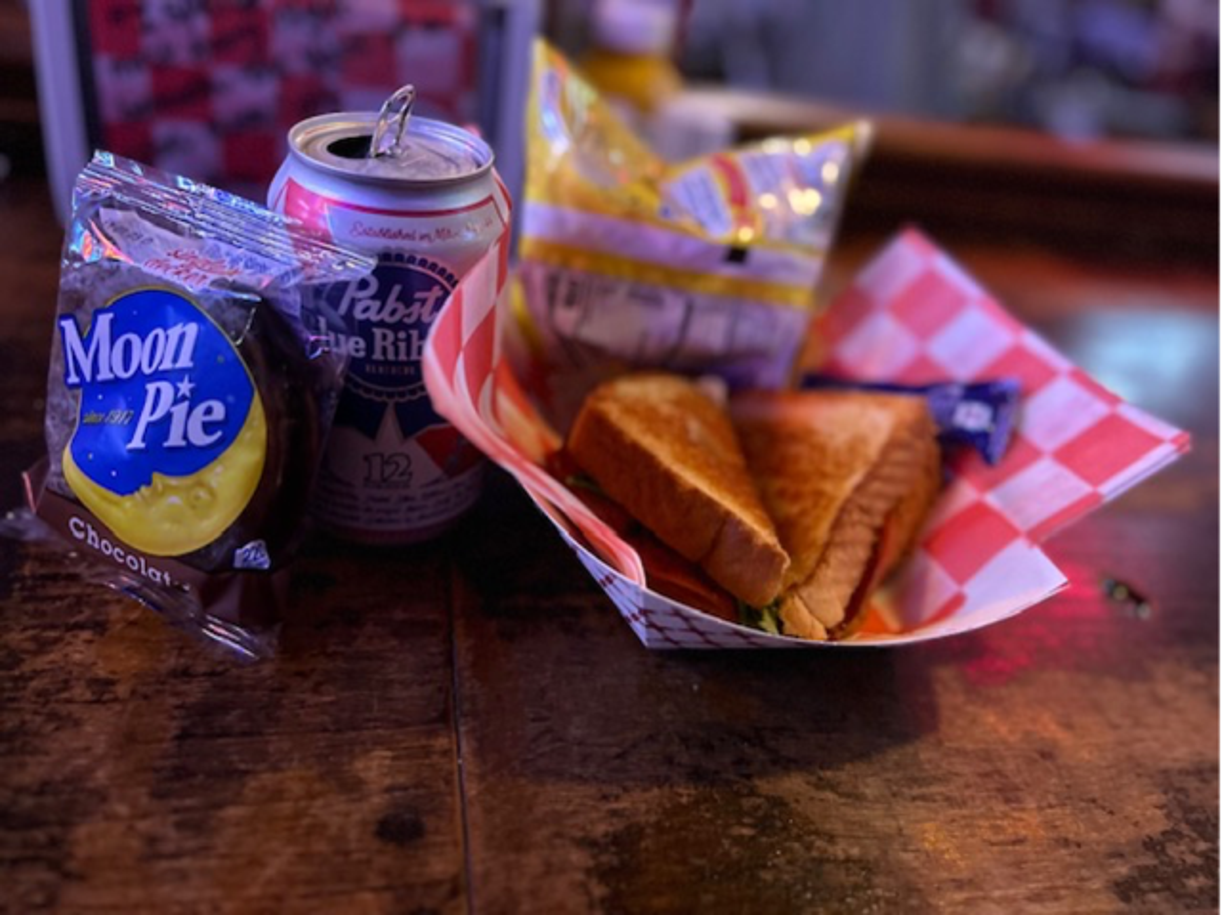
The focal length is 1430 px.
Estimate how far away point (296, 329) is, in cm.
38.1
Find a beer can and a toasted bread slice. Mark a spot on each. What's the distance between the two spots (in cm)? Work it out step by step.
Beer can: pixel (392, 308), depth ≈ 38.3 cm
Toasted bread slice: pixel (839, 493), depth ≈ 44.8 cm
Offset across the image ≈ 13.9 cm
Depth offset = 44.8 − 38.3 = 6.5 cm
Distance = √(offset across the image² + depth offset²) = √(13.9² + 6.5²) = 15.3 cm
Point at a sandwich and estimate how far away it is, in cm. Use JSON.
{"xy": [760, 493], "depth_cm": 46.4}
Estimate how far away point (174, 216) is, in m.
0.383
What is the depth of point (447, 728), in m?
0.376
